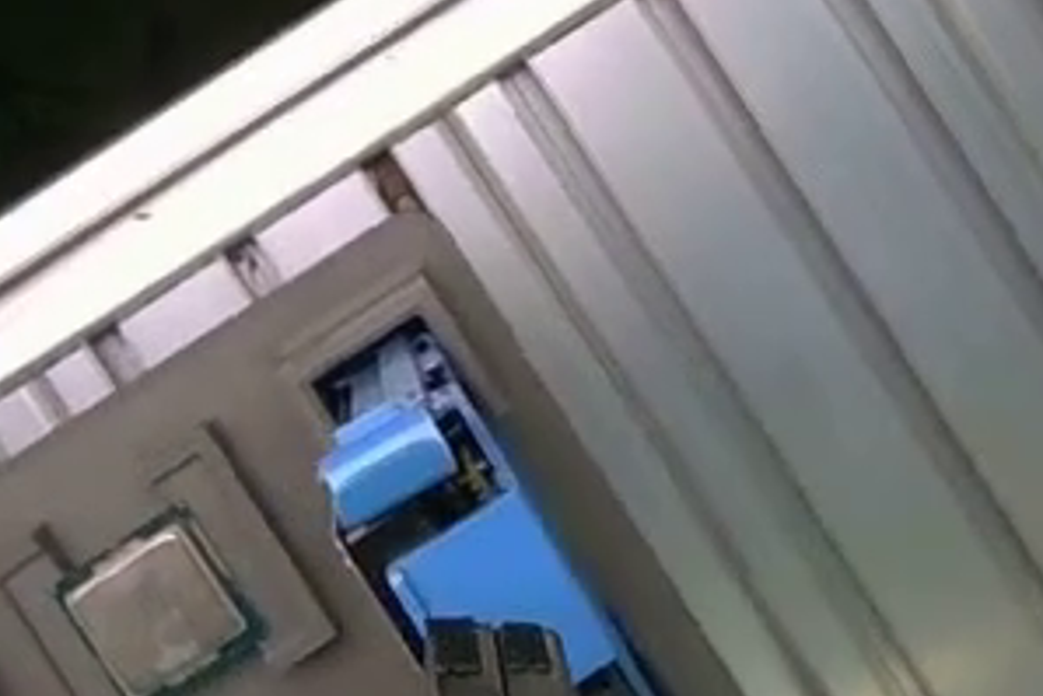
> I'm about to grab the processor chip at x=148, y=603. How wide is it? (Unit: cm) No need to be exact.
3 centimeters.
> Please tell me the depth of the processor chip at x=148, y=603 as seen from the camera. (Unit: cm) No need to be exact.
32 centimeters.
